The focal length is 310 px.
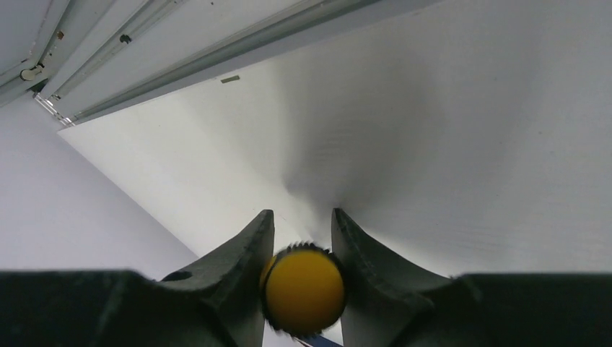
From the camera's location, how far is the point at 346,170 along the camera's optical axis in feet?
0.408

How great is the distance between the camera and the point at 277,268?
9.6 cm

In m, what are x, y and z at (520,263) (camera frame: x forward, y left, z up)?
(0.109, -0.079, -0.033)

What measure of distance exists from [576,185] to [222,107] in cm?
12.8

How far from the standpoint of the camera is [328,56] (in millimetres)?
89

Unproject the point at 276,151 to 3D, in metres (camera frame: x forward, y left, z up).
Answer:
(0.143, 0.012, 0.009)

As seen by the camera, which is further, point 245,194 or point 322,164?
point 245,194

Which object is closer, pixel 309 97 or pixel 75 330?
pixel 75 330

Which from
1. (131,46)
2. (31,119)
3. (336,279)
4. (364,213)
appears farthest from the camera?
(31,119)

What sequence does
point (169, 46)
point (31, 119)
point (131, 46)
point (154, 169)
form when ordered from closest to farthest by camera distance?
point (169, 46), point (131, 46), point (154, 169), point (31, 119)

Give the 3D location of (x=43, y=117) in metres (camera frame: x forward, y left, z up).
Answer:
(0.464, 0.387, 0.081)

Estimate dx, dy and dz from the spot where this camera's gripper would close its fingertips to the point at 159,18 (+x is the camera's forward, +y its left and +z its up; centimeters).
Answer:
(0.5, 7.0, 9.4)

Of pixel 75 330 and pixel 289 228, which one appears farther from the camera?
pixel 289 228

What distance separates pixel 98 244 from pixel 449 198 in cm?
60.3

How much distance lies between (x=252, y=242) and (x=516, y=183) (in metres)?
0.080

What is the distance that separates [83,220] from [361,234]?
0.571 meters

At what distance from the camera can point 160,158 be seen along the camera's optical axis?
0.826 feet

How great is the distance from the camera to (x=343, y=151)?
117 mm

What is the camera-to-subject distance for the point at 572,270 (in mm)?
97

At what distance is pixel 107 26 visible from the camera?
188mm

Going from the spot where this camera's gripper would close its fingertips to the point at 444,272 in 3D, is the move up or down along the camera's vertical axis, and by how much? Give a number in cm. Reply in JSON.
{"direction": "down", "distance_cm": 2.8}

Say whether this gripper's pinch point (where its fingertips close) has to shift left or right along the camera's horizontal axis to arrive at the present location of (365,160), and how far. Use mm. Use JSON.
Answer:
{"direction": "right", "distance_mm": 25}

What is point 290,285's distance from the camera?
9.3 centimetres

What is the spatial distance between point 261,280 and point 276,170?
68 millimetres

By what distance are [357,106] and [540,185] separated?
5.6 cm

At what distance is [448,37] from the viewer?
0.069 m

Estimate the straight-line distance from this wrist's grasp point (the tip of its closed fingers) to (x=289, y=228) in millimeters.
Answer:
60
